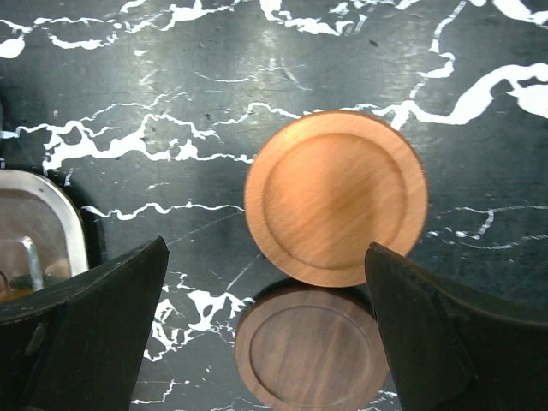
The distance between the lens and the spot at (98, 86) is 6.8 in.
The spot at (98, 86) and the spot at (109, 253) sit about 3.7 in from each other.
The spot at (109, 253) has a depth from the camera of 7.8 in.
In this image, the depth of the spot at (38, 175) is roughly 7.0 in.
